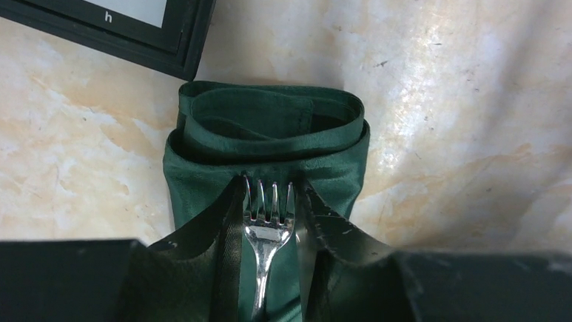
**Question:** Tell the distance of the fingers tips to the silver fork @ x=268, y=229. I need it in cm. Reply in plain English.
**Answer:** The Euclidean distance from the gripper fingertips to the silver fork @ x=268, y=229 is 2.0 centimetres.

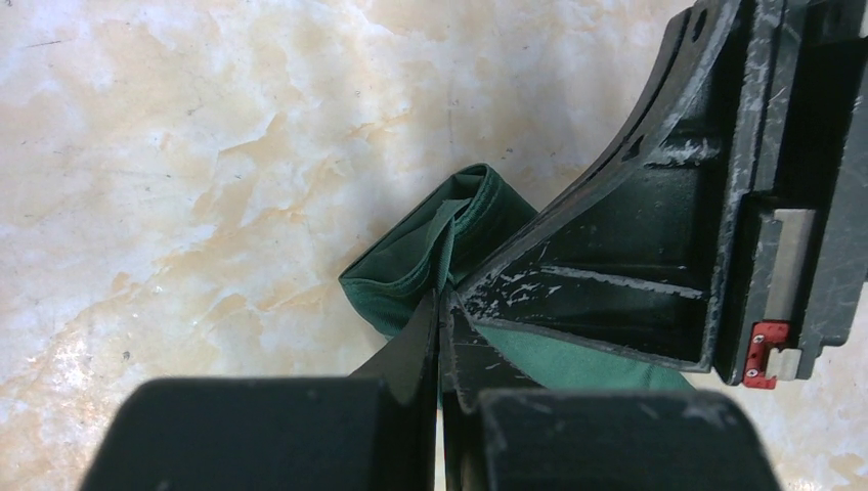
**Question:** Tell the distance of the fingers tips to the cloth @ x=474, y=210. I need it in cm. Reply in plain English.
**Answer:** The Euclidean distance from the gripper fingertips to the cloth @ x=474, y=210 is 3.6 centimetres.

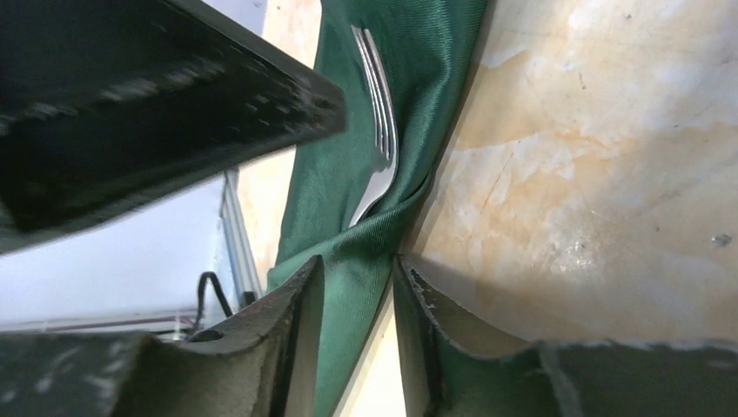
**Question:** Tell the distance of the fingers tips to the silver fork @ x=385, y=128. I need it in cm. Reply in plain English.
**Answer:** The Euclidean distance from the gripper fingertips to the silver fork @ x=385, y=128 is 5.3 centimetres.

